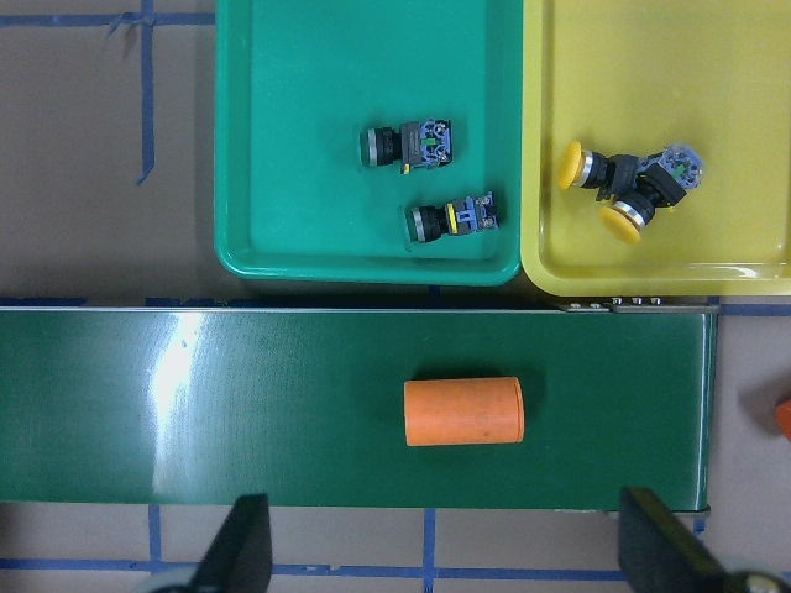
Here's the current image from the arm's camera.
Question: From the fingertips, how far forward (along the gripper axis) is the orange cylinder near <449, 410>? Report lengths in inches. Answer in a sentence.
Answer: Projected onto the approach axis, the distance from the fingertips to the orange cylinder near <449, 410> comes to 9.4 inches.

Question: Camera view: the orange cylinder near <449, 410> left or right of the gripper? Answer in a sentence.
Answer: The lateral correction needed for the orange cylinder near <449, 410> is to the right.

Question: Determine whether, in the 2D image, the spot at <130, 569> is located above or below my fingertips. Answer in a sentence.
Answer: The spot at <130, 569> appears below the fingertips in the 2D image.

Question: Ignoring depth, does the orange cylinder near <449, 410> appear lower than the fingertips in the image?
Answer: No.

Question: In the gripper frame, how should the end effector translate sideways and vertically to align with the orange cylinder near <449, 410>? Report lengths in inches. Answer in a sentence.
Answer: To center the orange cylinder near <449, 410> on the tool axis, the gripper moves 0.9 inches right and 1.9 inches down.

